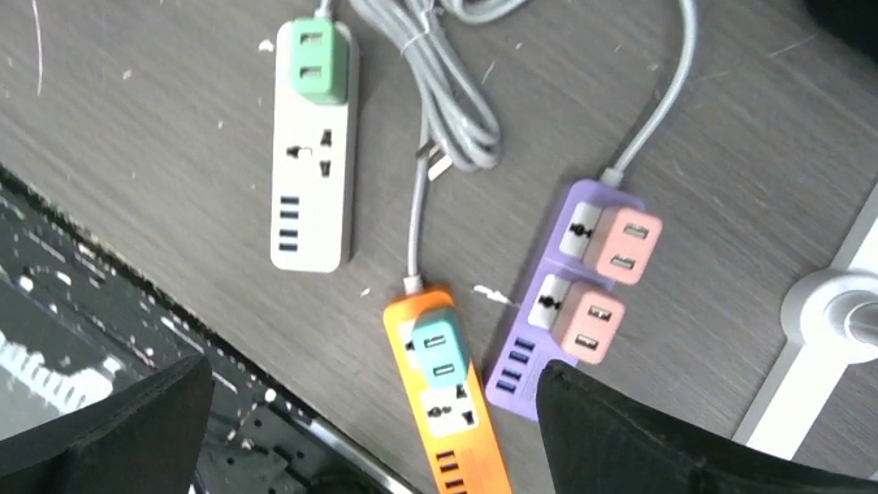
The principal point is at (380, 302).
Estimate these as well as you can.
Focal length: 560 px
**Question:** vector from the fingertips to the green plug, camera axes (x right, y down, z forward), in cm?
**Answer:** (-3.0, -15.9, 16.0)

